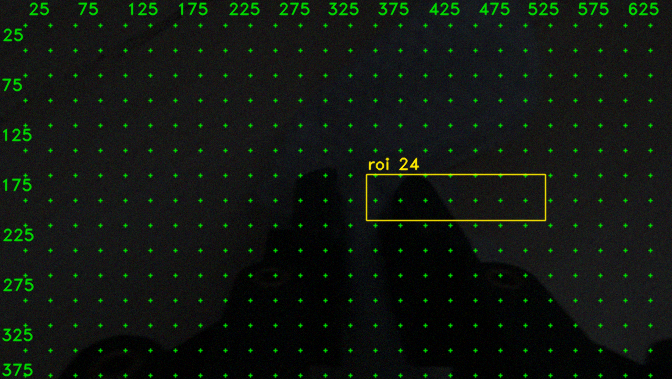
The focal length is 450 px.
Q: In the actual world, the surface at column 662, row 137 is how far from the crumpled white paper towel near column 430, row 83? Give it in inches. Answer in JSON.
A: {"estimate_in": 3}
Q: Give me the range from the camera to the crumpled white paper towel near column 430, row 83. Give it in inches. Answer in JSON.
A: {"estimate_in": 4}
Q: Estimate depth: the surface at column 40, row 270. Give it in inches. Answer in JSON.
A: {"estimate_in": 4}
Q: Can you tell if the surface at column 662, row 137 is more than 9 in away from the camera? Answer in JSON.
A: {"estimate": false}
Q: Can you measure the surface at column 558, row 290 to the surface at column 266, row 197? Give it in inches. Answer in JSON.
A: {"estimate_in": 3}
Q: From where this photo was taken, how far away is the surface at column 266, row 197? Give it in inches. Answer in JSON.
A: {"estimate_in": 4}
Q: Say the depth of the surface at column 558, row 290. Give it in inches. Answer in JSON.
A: {"estimate_in": 5}
